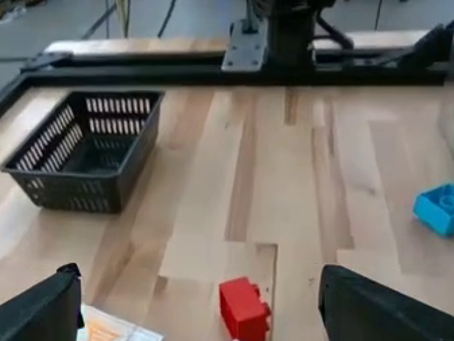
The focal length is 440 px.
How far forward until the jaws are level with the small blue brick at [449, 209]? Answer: Approximately 20.8 cm.
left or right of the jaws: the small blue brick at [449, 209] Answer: That's right.
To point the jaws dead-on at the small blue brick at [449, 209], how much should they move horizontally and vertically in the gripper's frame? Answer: You'd move 20.2 cm to the right and 5.7 cm down.
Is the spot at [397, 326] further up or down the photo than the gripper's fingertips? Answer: In the photo, the spot at [397, 326] appears further down.
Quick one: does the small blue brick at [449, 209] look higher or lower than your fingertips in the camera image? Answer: The small blue brick at [449, 209] is higher in the camera image.
